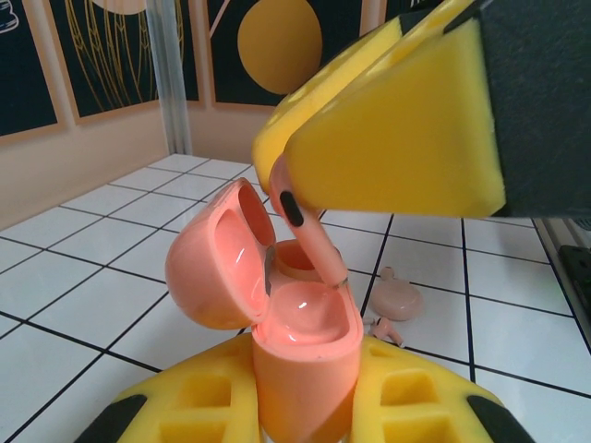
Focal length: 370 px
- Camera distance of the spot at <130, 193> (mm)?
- 622 mm
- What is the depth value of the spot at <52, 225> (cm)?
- 51.8 cm
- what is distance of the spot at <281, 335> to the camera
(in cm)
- 7.1 cm
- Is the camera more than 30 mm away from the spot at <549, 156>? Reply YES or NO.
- YES
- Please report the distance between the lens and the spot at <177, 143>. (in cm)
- 86.0 cm
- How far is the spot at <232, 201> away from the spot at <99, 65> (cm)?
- 71.7 cm
